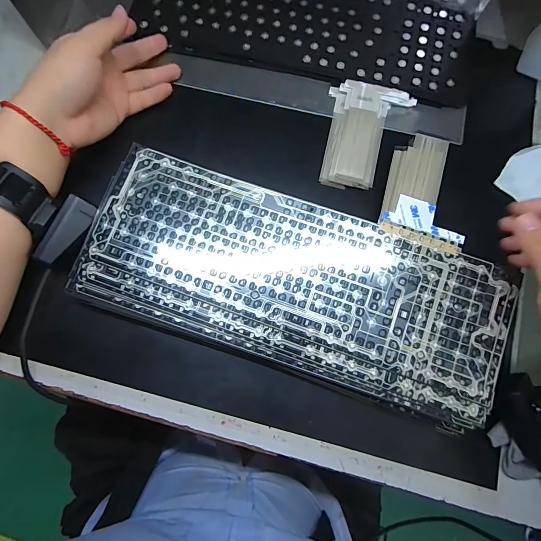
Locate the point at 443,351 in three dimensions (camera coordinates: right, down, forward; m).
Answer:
(0.147, 0.069, 0.282)

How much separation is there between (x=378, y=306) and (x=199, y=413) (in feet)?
0.617

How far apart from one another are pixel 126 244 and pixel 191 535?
0.262 metres

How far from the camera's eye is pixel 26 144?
27.4 centimetres

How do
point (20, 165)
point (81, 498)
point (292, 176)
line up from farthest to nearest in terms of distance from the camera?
point (81, 498) > point (292, 176) > point (20, 165)

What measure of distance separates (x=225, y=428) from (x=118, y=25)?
378 mm

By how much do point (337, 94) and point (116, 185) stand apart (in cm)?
25.7

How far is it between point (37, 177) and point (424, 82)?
1.323ft

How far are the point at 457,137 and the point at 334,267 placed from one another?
22.2cm

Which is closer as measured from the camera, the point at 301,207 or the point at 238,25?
the point at 301,207

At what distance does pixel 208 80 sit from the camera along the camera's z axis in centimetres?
37.4

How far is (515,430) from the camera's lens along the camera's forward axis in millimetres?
291

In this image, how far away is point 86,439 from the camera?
0.507 m

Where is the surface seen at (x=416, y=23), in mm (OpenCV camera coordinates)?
(167, -284, 392)

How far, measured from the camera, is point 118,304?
290 mm

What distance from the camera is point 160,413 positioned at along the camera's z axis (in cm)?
29.5

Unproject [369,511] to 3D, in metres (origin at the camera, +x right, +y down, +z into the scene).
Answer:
(0.162, 0.395, 0.531)

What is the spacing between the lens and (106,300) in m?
0.290

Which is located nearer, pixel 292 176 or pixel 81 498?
pixel 292 176

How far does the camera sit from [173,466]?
0.417 meters

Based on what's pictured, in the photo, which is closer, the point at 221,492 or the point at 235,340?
the point at 235,340

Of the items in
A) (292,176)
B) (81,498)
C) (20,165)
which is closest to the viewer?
(20,165)

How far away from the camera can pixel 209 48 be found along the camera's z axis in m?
0.379
